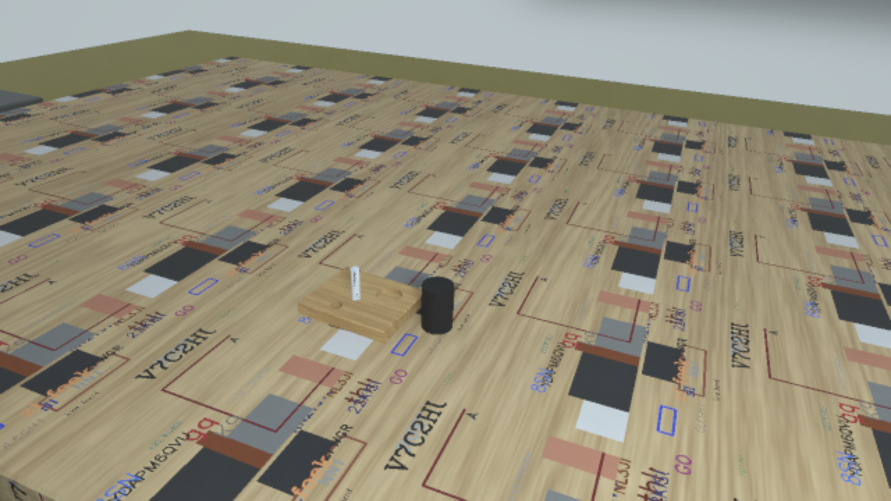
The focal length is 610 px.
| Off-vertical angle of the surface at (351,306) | 89° |
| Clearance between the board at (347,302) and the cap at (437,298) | 0.3 inches |
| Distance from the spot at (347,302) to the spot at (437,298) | 2.6 inches |
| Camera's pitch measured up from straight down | 62° |
